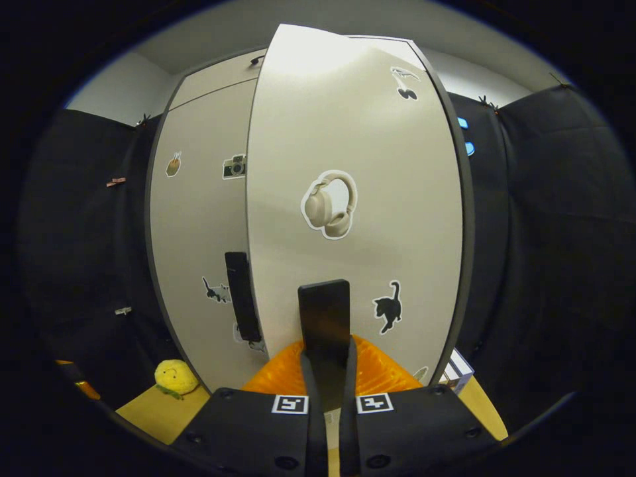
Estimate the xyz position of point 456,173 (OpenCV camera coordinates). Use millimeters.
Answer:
(132, -72, 163)

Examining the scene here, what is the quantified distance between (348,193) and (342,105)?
7.9cm

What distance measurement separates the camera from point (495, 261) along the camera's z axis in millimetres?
554

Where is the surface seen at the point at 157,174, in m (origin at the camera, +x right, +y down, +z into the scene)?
(-0.230, -0.104, 0.224)

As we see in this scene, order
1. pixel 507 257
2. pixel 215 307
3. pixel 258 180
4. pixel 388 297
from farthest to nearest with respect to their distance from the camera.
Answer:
pixel 507 257 > pixel 215 307 > pixel 388 297 > pixel 258 180

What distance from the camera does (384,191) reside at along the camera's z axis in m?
0.141

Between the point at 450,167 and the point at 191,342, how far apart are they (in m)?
0.428

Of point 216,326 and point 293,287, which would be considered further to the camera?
point 216,326

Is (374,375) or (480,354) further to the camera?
(480,354)

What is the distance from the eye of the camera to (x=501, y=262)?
1.797 feet

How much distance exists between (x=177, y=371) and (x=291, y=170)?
1.933ft

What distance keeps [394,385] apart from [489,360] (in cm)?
91.8

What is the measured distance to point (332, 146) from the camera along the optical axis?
12.9 centimetres

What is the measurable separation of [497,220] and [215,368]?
2.985ft

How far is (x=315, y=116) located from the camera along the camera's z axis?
0.124 m

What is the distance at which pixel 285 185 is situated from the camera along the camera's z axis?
0.401 ft

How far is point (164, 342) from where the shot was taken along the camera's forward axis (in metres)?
0.659

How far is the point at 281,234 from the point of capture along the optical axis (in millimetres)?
124

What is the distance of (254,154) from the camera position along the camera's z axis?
11.5 centimetres

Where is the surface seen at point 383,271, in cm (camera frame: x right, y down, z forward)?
(4.7, 2.7, 14.5)

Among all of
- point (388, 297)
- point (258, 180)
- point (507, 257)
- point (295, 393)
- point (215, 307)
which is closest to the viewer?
point (295, 393)

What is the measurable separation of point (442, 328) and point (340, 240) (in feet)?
0.514

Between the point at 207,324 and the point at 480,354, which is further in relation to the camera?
the point at 480,354
